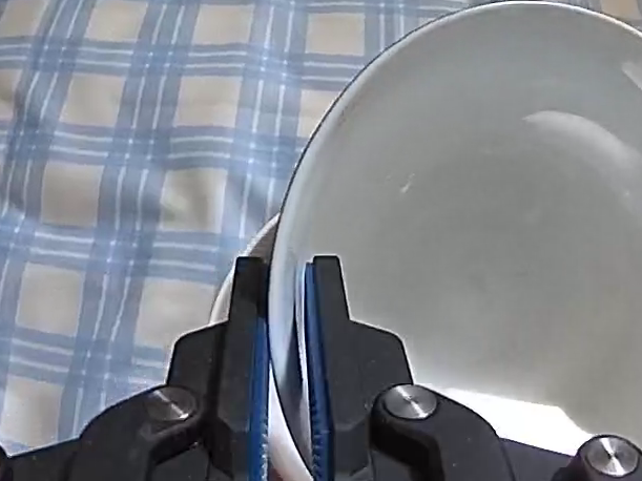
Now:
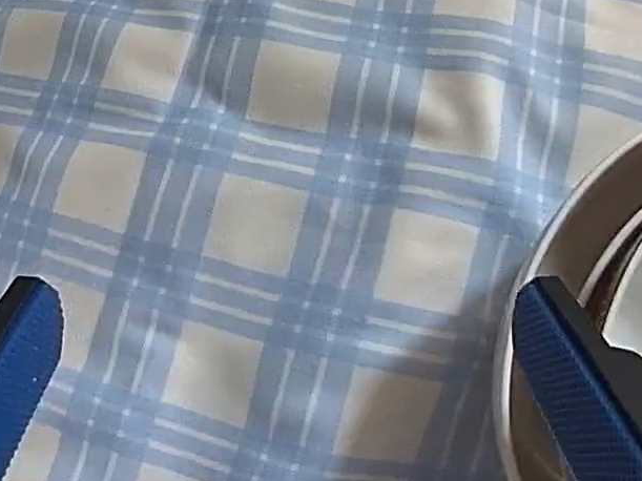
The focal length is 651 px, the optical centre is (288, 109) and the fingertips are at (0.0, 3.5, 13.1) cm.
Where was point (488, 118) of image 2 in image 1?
[213, 201]
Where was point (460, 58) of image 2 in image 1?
[193, 158]
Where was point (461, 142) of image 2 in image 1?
[194, 222]
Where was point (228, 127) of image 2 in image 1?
[27, 229]
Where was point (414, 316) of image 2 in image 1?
[164, 355]
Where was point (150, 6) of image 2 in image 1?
out of view
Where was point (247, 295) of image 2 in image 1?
[49, 352]
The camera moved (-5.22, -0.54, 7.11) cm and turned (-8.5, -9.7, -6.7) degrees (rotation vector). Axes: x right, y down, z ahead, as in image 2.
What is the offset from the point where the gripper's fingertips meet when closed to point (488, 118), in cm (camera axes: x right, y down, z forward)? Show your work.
Same point in image 1: (213, 201)
Lens distortion: small
With the camera's turn undone = (213, 201) rotated by (8.5, 9.7, 6.7) degrees = (319, 101)
Parallax in x = 319 − 488 = -169 px
Pixels from centre = 319 − 288 = 31 px
Depth = (focal length × move right − pixels from centre × move ahead) / parallax = (651 × (-5.22) − 31 × 7.11) / (-169) = (-3398.22 − 220.41) / (-169) = -3618.63 / (-169) = 21.4 cm
Right of the camera ≈ 6.8 cm
Down from the camera ≈ 0.3 cm
Offset = (right, down, depth) − fingertips = (6.8, 0.3, 21.4) − (0.0, 3.5, 13.1) = (6.8, -3.2, 8.3) cm
Between the fingers? no
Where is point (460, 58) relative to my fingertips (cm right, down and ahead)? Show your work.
Same point in image 1: (193, 158)
Lens distortion: small
With the camera's turn undone = (193, 158) rotated by (8.5, 9.7, 6.7) degrees = (304, 56)
Parallax in x = 304 − 460 = -156 px
Pixels from centre = 304 − 288 = 16 px
Depth = (focal length × move right − pixels from centre × move ahead) / parallax = (651 × (-5.22) − 16 × 7.11) / (-156) = (-3398.22 − 113.76) / (-156) = -3511.98 / (-156) = 22.5 cm
Right of the camera ≈ 6.1 cm
Down from the camera ≈ -1.8 cm
Offset = (right, down, depth) − fingertips = (6.1, -1.8, 22.5) − (0.0, 3.5, 13.1) = (6.1, -5.3, 9.4) cm
Between the fingers? no
